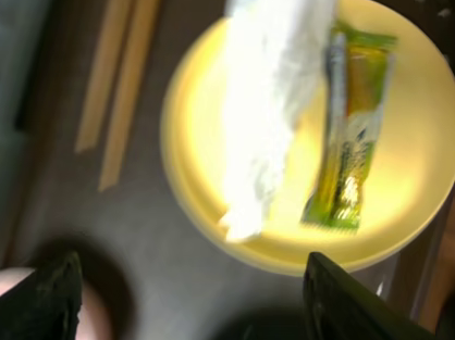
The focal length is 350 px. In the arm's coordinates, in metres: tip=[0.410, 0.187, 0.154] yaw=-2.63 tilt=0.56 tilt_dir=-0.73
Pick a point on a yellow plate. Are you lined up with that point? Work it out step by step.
Yellow plate: pixel (417, 159)
Going straight down, the gripper lands at: (233, 225)
Offset right in the picture: about 0.115 m
Offset up in the picture: about 0.044 m
Picture right, in the arm's axes = (cos(yaw), sin(yaw)) = (cos(-2.63), sin(-2.63)) = (-0.872, -0.490)
Picture up, in the arm's axes = (-sin(yaw), cos(yaw)) = (0.490, -0.872)
Move = offset right * picture right + offset up * picture up = 0.115 * (-0.872, -0.490) + 0.044 * (0.490, -0.872) = (-0.079, -0.095) m
Target = tip + move = (0.410, 0.187) + (-0.079, -0.095) = (0.331, 0.092) m
Distance to move = sqrt((-0.079)^2 + (-0.095)^2) = 0.124 m
Lined up (within 0.02 m)? 0.124 >= 0.02, so no
